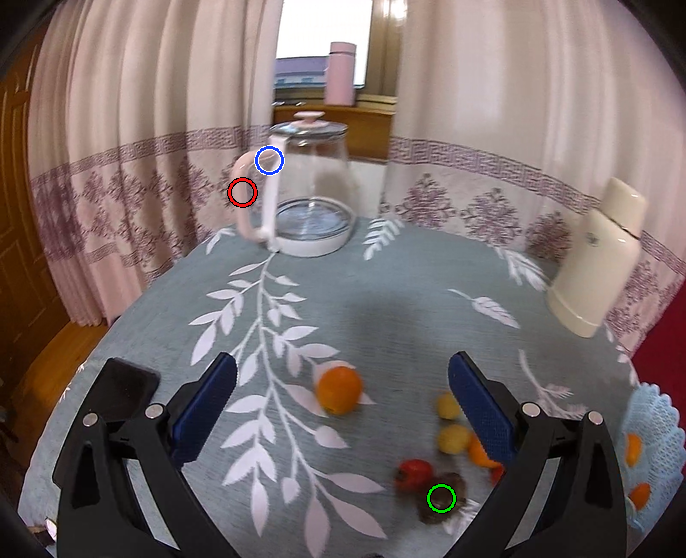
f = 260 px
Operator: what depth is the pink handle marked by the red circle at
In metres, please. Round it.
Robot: 0.30 m.
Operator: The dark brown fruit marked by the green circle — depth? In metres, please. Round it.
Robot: 0.12 m.
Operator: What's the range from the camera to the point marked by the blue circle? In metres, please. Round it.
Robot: 0.30 m.
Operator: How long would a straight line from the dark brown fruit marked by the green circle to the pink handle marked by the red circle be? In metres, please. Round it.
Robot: 0.36 m.
